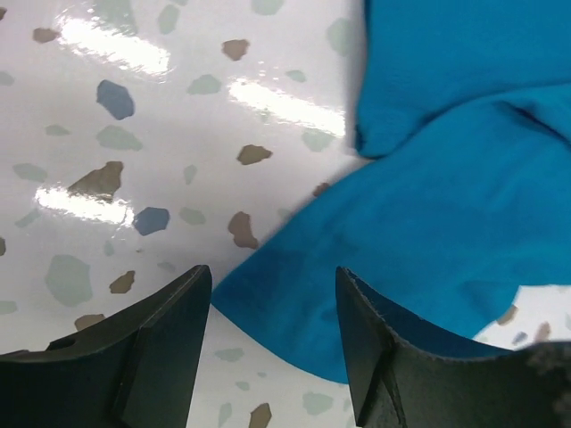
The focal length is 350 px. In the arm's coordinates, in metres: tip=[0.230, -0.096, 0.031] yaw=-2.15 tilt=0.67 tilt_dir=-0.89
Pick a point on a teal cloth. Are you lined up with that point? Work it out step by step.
Teal cloth: pixel (457, 218)
Going straight down, the gripper lands at: (263, 258)
Offset right in the image ≈ 0.102 m
Offset up in the image ≈ 0.017 m
Image right, in the arm's axes = (cos(yaw), sin(yaw)) = (cos(-2.15), sin(-2.15)) = (-0.547, -0.837)
Image up, in the arm's axes = (-sin(yaw), cos(yaw)) = (0.837, -0.547)
Move = offset right × image right + offset up × image up = 0.102 × (-0.547, -0.837) + 0.017 × (0.837, -0.547) = (-0.042, -0.095) m
Target = tip + move = (0.230, -0.096) + (-0.042, -0.095) = (0.188, -0.191) m
Length of the move = √((-0.042)² + (-0.095)²) = 0.104 m
Lined up (within 0.02 m)? 0.104 ≥ 0.02, so no
